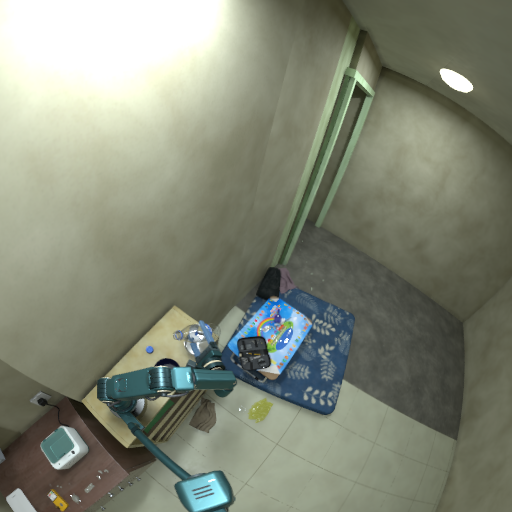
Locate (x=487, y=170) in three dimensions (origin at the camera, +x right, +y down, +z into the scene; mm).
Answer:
(2717, -1004, 1495)

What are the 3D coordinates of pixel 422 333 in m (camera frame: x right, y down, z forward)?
(2.132, 0.992, 2.219)

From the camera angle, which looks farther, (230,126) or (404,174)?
(404,174)

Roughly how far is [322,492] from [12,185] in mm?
2224

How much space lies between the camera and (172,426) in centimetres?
107.3

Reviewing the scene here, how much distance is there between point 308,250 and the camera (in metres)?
2.893

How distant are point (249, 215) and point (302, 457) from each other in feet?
5.862

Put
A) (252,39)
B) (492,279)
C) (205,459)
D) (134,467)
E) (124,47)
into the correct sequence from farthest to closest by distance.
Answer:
(492,279) > (205,459) > (134,467) > (252,39) > (124,47)

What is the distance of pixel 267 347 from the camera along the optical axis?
1.453 m

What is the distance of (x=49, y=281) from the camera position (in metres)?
0.350

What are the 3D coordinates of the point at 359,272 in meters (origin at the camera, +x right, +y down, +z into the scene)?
(1.383, 0.220, 2.793)

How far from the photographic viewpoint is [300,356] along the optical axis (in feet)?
5.705

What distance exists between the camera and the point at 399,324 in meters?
2.271

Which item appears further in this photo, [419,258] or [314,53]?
[419,258]

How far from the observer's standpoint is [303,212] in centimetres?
211.0

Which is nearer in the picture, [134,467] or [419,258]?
[134,467]

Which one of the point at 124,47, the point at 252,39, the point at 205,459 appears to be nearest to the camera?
the point at 124,47

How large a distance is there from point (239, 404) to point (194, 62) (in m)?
1.911

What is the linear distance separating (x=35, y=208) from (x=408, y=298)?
353.6cm

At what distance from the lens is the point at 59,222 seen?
12.98 inches

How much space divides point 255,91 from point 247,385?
1851mm

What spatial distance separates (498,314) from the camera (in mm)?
1698

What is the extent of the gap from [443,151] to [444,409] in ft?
9.729
